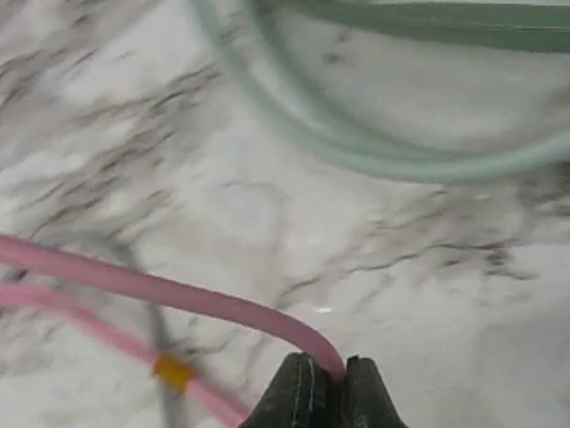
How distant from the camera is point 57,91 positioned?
27.8cm

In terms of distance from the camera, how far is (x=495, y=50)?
0.210 meters

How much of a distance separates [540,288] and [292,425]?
0.403ft

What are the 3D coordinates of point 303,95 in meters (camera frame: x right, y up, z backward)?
(0.006, 0.036, -0.233)

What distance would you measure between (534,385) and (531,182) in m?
0.058

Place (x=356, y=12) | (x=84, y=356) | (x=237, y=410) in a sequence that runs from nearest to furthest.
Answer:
1. (x=356, y=12)
2. (x=237, y=410)
3. (x=84, y=356)

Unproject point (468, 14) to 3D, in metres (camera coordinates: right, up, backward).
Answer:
(0.045, 0.049, -0.183)

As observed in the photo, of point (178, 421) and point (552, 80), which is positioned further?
point (178, 421)

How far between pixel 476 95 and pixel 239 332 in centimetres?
10.6

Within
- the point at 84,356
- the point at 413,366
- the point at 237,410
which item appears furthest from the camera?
the point at 84,356

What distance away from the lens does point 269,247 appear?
24.1cm

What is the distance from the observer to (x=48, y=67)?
280 millimetres

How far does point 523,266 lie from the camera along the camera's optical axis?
20.5 cm

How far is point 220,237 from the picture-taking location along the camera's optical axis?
0.816 ft

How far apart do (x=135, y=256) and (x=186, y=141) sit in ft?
0.145

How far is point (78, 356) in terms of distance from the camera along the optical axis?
0.275 metres

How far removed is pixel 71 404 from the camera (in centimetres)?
27.7

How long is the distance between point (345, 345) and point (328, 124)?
0.224 feet

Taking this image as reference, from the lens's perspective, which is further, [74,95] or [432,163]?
[74,95]

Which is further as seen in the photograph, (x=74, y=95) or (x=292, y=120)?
(x=74, y=95)

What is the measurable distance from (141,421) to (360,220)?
0.109m

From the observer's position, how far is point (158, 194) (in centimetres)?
26.0

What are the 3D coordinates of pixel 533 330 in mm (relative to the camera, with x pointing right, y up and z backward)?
(71, -33, -204)
